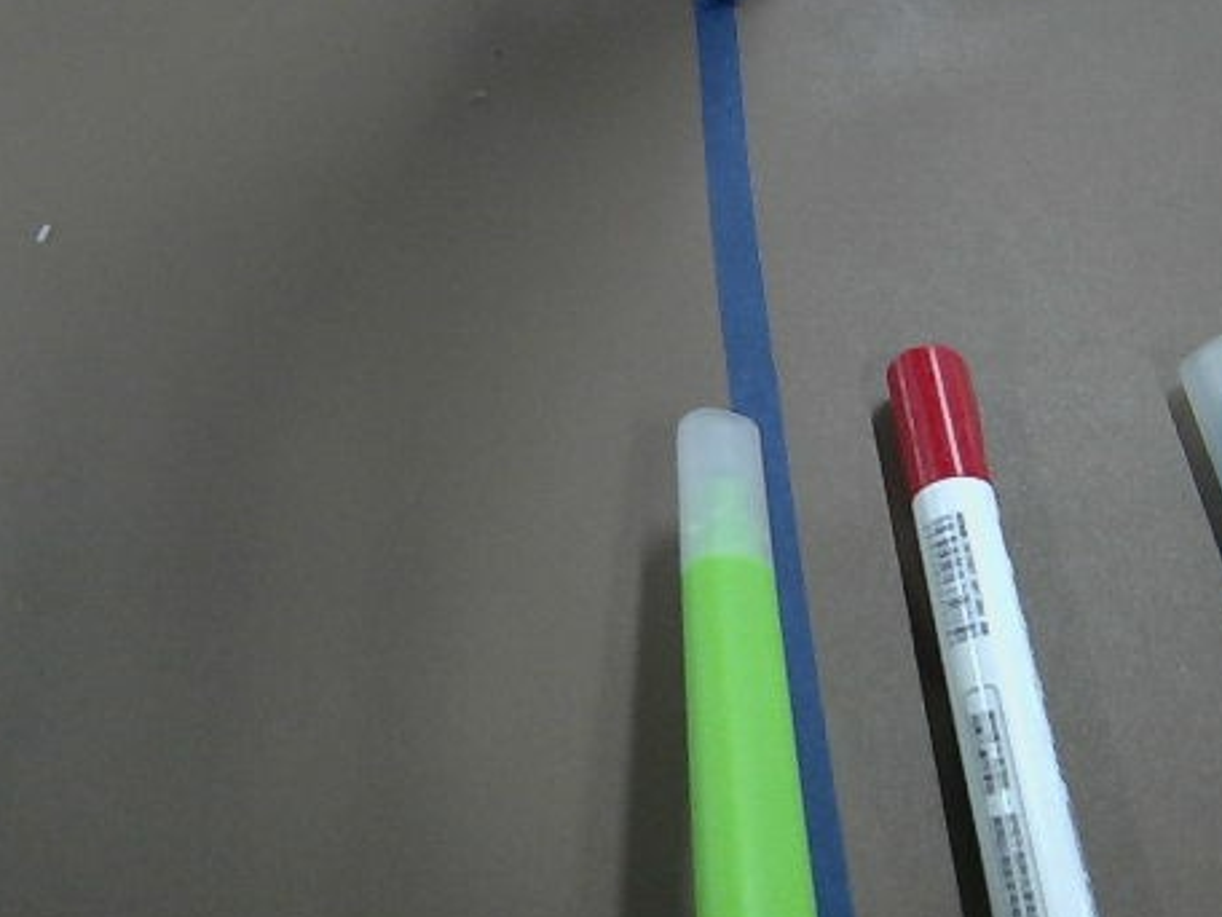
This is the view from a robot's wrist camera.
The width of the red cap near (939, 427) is 1.6 centimetres.
